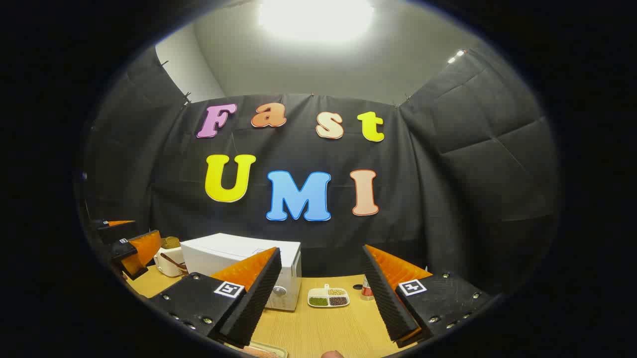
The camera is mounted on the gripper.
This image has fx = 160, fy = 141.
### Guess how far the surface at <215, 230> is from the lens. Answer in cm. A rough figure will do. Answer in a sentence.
The estimated depth of the surface at <215, 230> from the camera is 73 cm.

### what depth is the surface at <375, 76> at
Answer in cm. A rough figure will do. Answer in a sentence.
The z-distance from the camera to the surface at <375, 76> is 156 cm.

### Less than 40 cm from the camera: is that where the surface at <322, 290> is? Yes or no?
No

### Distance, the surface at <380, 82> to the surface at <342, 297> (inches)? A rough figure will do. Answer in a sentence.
The estimated distance from the surface at <342, 297> to the surface at <380, 82> is 97 in.

